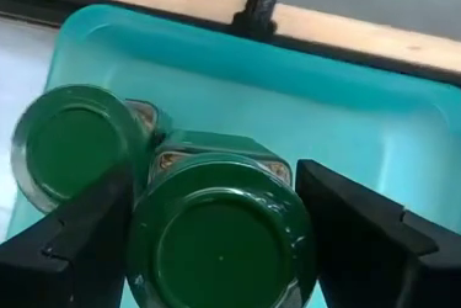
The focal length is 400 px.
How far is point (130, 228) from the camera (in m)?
0.083
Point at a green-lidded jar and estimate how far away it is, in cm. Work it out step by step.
Pixel: (221, 269)
Endpoints: (129, 236), (312, 236)
Size in the image = 312 - 129 = 183 px
Physical size ≈ 3.8 cm
Distance = focal length * physical size / size in the image = 400 * 3.8 / 183 = 8.3 cm
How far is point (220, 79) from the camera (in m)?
0.237
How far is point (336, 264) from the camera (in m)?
0.083
